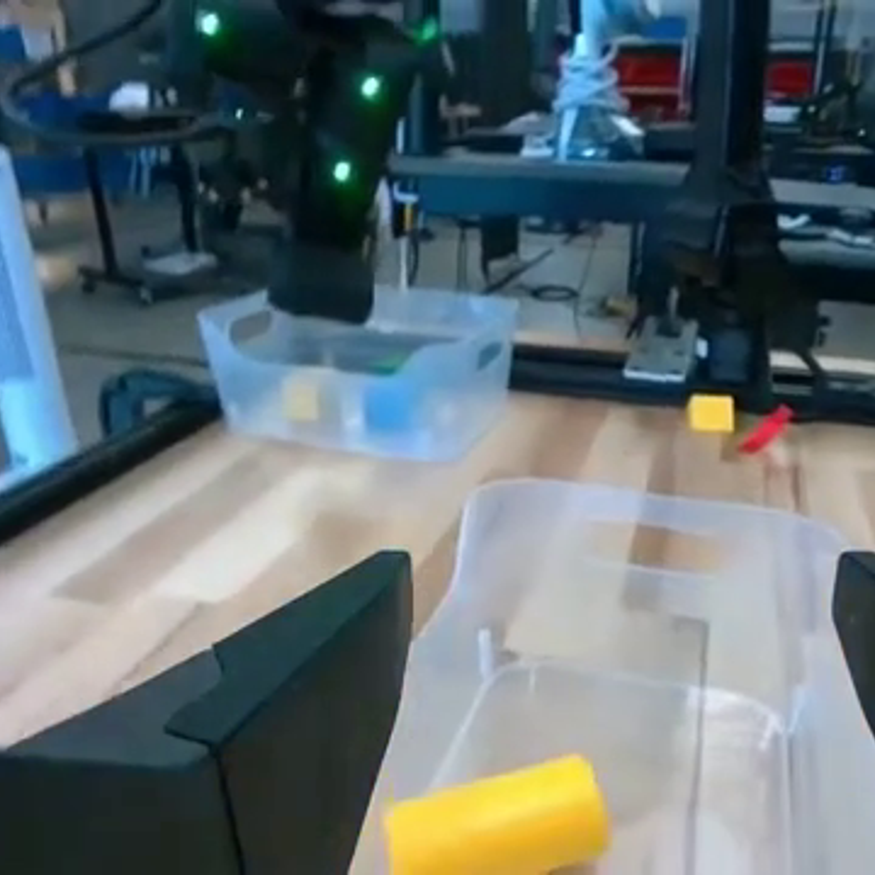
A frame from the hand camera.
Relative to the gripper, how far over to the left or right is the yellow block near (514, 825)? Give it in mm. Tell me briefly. About 22 millimetres left, I think.
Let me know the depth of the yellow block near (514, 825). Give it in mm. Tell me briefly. 222 millimetres from the camera.
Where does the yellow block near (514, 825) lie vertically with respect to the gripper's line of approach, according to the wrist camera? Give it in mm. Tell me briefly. A correction of 122 millimetres down.
